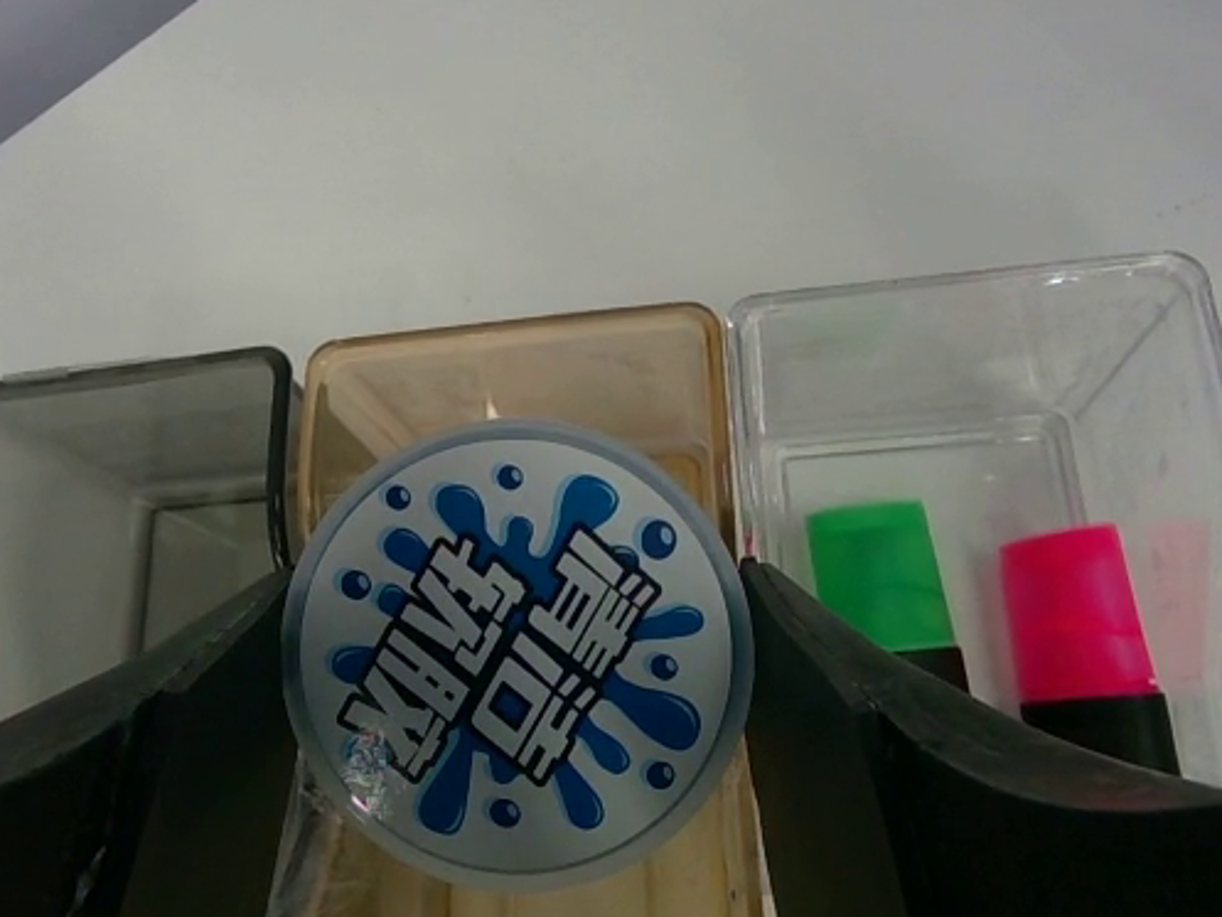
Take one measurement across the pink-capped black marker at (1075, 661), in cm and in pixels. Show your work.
Actual size ~ 2.4 cm
Edge pixels: (1016, 673), (1146, 647)
Size in pixels = sqrt((1146 - 1016)**2 + (673 - 647)**2) = 133 px
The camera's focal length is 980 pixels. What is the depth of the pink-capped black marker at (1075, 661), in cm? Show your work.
Depth = focal length * actual size / size in pixels = 980 * 2.4 / 133 = 17.7 cm
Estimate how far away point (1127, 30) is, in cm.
25.4
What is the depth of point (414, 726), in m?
0.129
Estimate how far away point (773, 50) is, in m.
0.273
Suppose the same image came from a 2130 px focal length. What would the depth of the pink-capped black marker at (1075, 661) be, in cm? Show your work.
Depth = focal length * actual size / size in pixels = 2130 * 2.4 / 133 = 38.4 cm
